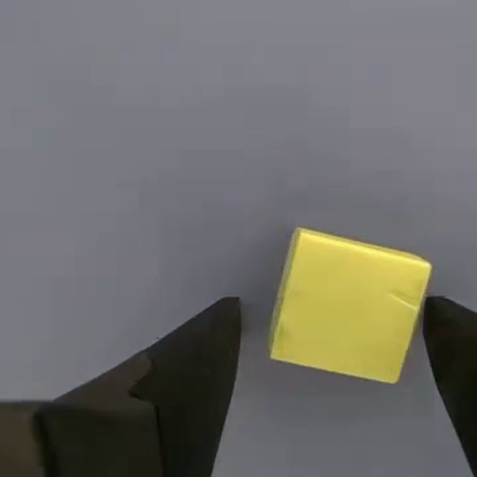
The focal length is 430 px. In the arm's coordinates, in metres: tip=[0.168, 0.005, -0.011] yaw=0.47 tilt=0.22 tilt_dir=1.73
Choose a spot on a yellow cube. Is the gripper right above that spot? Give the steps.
Yellow cube: pixel (346, 305)
Where the gripper would land: (330, 313)
Offset right in the image ≈ 0.000 m
Offset up in the image ≈ 0.008 m
Image right, in the arm's axes = (cos(yaw), sin(yaw)) = (cos(0.47), sin(0.47)) = (0.892, 0.453)
Image up, in the arm's axes = (-sin(yaw), cos(yaw)) = (-0.453, 0.892)
Move = offset right × image right + offset up × image up = 0.000 × (0.892, 0.453) + 0.008 × (-0.453, 0.892) = (-0.004, 0.007) m
Goal = tip + move = (0.168, 0.005) + (-0.004, 0.007) = (0.164, 0.012) m
Length of the move = √((-0.004)² + 0.007²) = 0.008 m
Lined up (within 0.02 m)? 0.008 < 0.02, so yes
